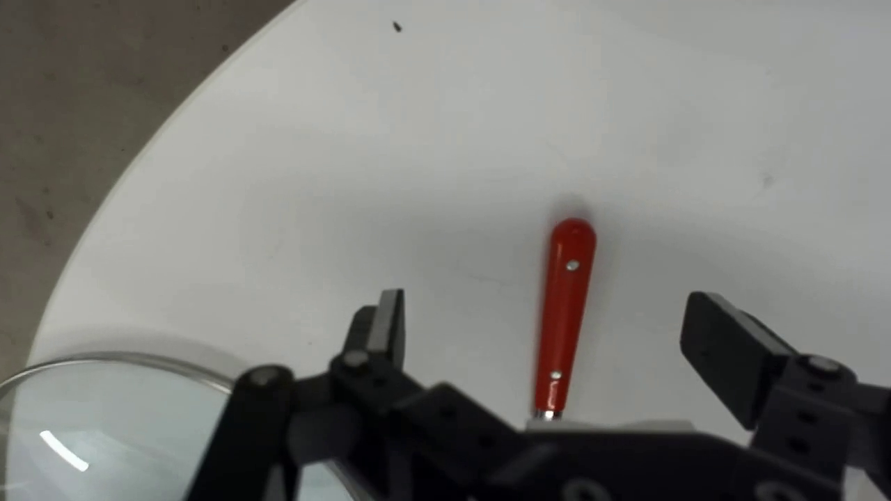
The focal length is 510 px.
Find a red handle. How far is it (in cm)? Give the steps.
Pixel: (573, 239)
Edge pixels: (542, 315), (581, 320)
Size in pixels = √((581 - 542)² + (320 - 315)²) = 39 px
Real size ≈ 1.6 cm
Distance from the camera = focal length × real size / size in pixels = 510 × 1.6 / 39 = 20.9 cm
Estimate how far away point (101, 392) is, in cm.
23.8
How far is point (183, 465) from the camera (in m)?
0.249
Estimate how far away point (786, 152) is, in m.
0.189
